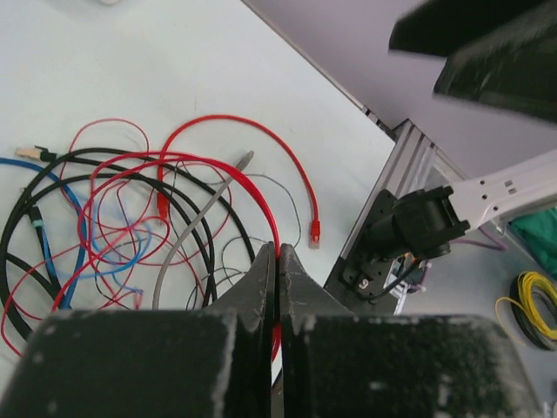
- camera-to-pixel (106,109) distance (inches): 16.8
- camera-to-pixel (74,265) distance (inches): 13.7
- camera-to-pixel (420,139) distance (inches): 27.9
